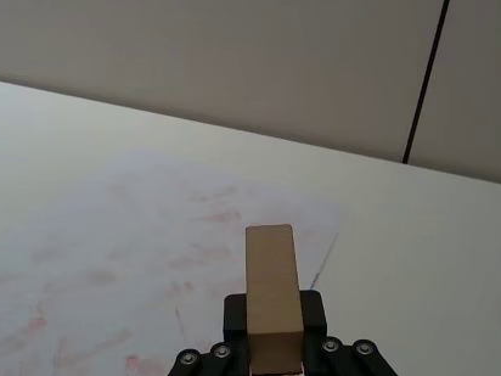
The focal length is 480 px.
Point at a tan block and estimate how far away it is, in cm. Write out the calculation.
Pixel: (271, 297)
Edges: (268, 226), (278, 375)
Apparent size = sqrt((278 - 268)^2 + (375 - 226)^2) = 149 px
Real size: about 5.2 cm
Distance = focal length * real size / apparent size = 480 * 5.2 / 149 = 16.8 cm
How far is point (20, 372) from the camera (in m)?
0.250
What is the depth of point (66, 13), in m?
0.464
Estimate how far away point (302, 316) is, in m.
0.160
